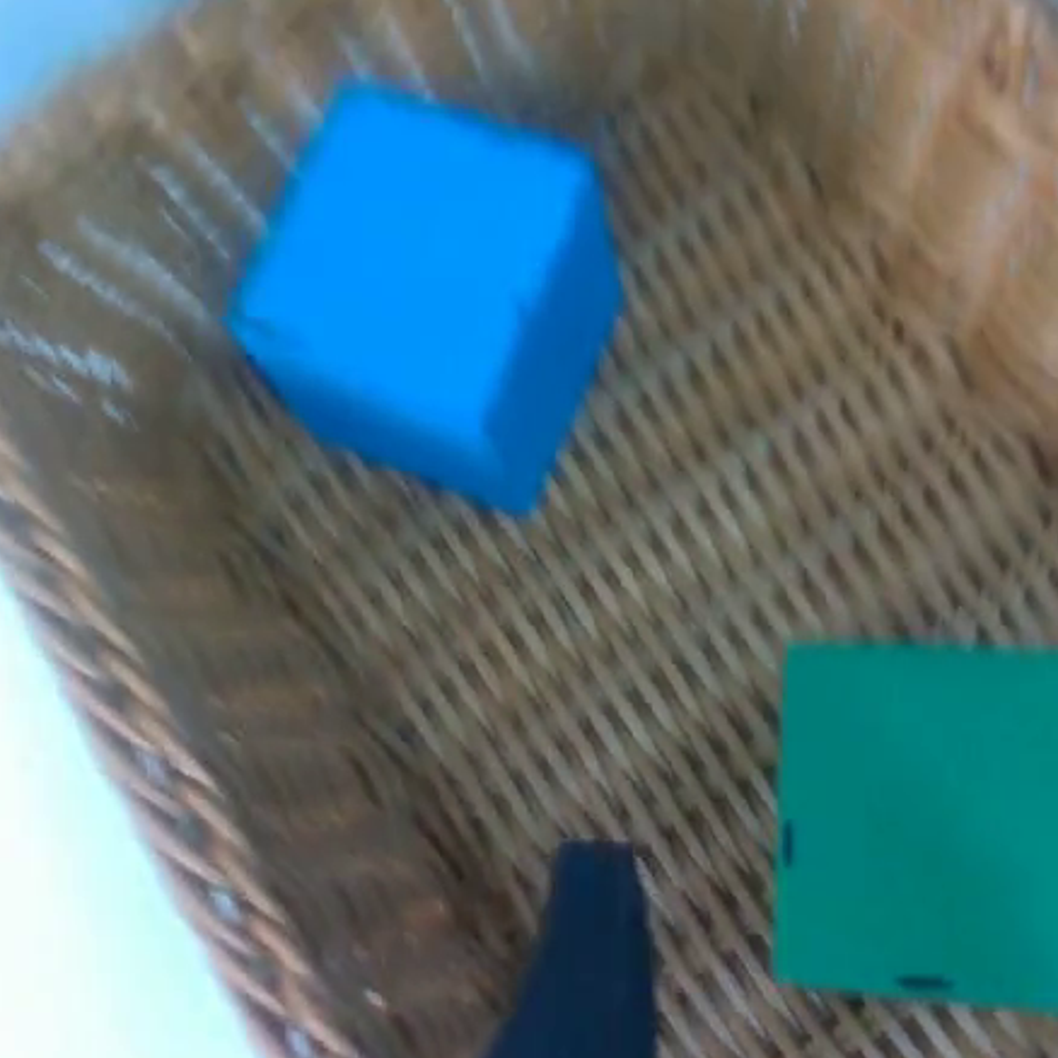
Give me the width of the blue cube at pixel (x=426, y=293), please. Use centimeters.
The blue cube at pixel (x=426, y=293) has a width of 6.9 cm.
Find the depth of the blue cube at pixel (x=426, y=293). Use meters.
The camera is separated from the blue cube at pixel (x=426, y=293) by 0.250 m.
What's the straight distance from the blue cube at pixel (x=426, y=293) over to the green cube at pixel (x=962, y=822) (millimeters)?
The distance separating the blue cube at pixel (x=426, y=293) and the green cube at pixel (x=962, y=822) is roughly 119 mm.
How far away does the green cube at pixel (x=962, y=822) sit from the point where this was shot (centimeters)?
The z-distance from the camera to the green cube at pixel (x=962, y=822) is 21.0 cm.
